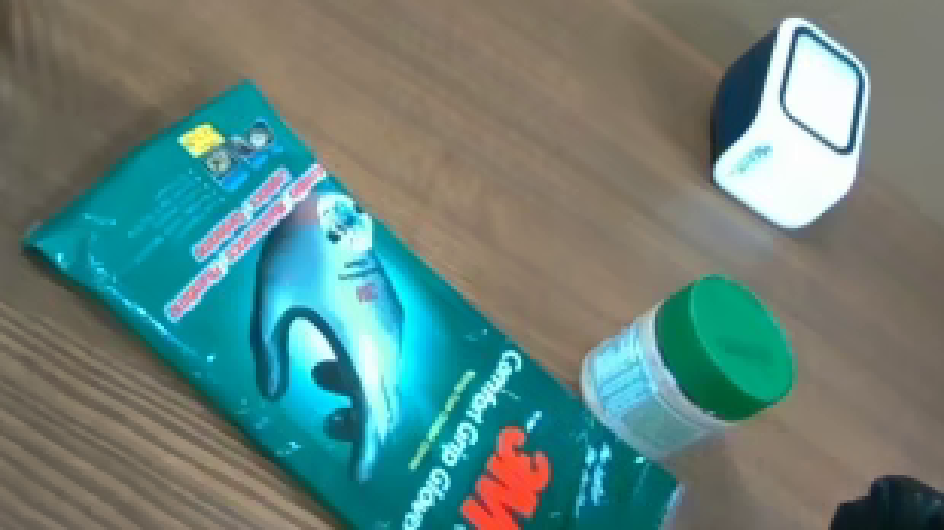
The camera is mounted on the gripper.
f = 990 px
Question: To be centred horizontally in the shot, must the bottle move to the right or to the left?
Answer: left

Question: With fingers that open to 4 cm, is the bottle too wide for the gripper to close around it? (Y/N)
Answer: Y

